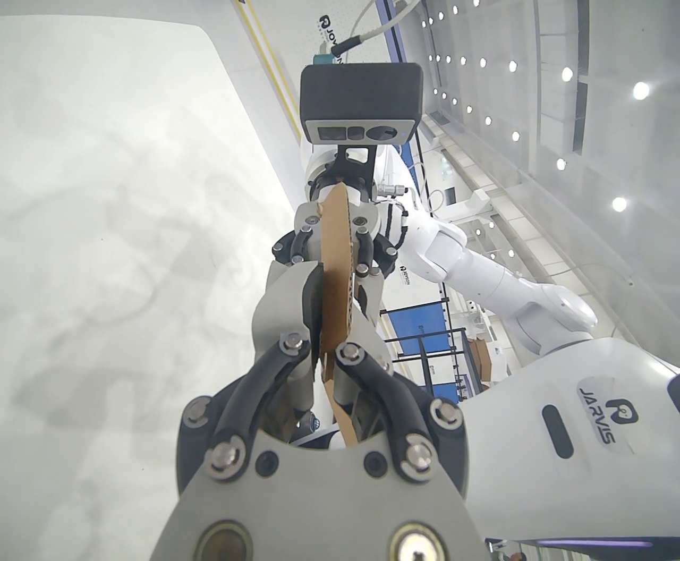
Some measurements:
- Distance of pixel (x=92, y=493) relative to the cardboard located at (x=334, y=255)?
- 25.6 cm
- Is pixel (x=584, y=241) less than 160 cm from the camera? Reply YES or NO.
- NO
- Let me know the depth of the cardboard located at (x=334, y=255).
- 11.7 cm
- Pixel (x=152, y=513) further away than pixel (x=139, y=211)? Reply YES or NO.
- NO
- Depth estimate for pixel (x=81, y=331), please.
- 19.5 cm
- How far is pixel (x=584, y=241) away from pixel (x=152, y=513)?
- 567.3 cm
- Pixel (x=512, y=379) — depth?
- 42.3 cm
- Which of these two is further from the camera: pixel (x=564, y=120), pixel (x=92, y=493)?
- pixel (x=564, y=120)
